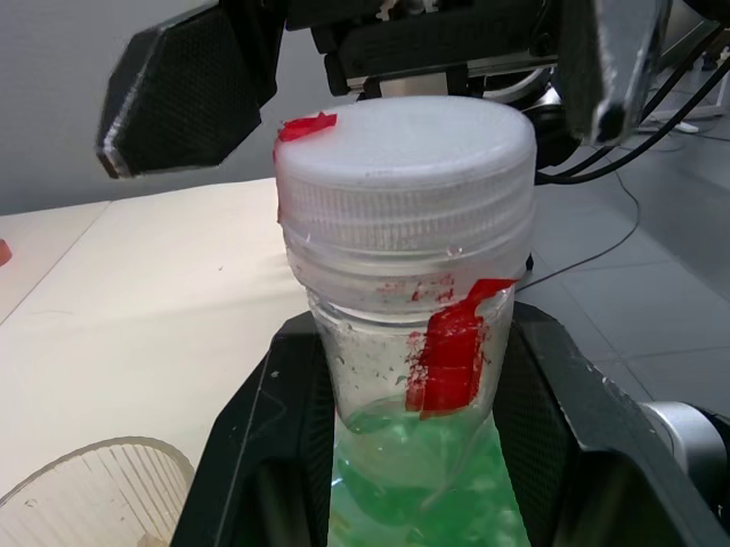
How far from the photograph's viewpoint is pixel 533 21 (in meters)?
0.095

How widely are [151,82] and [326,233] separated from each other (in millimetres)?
40

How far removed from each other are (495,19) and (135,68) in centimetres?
7.4

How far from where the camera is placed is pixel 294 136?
0.063 meters

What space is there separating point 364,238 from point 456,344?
0.069ft

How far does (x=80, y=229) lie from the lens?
540mm

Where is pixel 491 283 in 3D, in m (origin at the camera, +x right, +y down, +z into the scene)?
(0.017, 0.001, 0.060)

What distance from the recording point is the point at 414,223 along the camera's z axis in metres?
0.053

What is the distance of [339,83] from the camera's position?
0.120 m

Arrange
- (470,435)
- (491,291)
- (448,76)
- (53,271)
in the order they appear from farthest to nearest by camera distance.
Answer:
(53,271) → (448,76) → (470,435) → (491,291)

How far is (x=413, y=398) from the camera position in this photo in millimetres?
70

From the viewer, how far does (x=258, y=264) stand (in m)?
0.424

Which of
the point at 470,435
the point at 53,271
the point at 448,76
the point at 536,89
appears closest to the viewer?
the point at 470,435

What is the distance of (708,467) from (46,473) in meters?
0.403

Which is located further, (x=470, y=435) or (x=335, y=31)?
(x=335, y=31)

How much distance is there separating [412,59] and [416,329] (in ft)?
0.247

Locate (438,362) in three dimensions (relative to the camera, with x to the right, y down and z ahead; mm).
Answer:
(11, 13, 65)

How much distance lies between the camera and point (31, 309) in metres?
0.399

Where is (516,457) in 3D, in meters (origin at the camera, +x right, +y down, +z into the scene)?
(0.024, 0.030, 0.071)

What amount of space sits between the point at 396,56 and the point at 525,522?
10.2 cm

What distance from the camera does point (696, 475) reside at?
1.052 feet

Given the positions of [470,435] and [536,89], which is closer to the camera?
[470,435]

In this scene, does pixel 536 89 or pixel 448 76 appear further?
pixel 536 89
